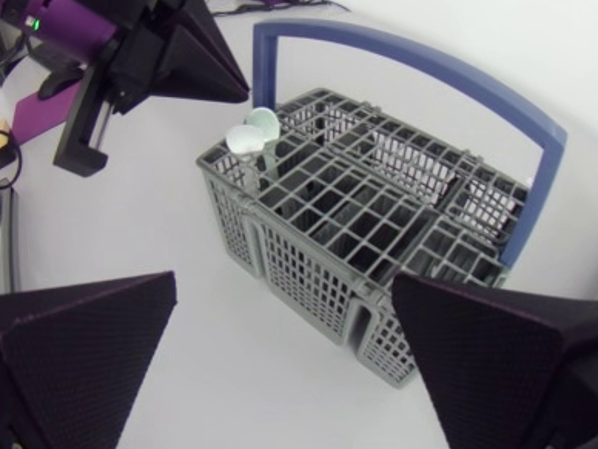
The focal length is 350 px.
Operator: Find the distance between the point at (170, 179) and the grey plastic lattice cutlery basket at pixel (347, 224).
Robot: About 0.285 metres.
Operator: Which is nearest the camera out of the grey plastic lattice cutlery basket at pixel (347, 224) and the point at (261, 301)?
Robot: The grey plastic lattice cutlery basket at pixel (347, 224).
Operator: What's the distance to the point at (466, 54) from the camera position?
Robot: About 0.649 metres.
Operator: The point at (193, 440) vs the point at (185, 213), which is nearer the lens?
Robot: The point at (193, 440).
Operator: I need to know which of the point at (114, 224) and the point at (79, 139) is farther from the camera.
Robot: The point at (114, 224).
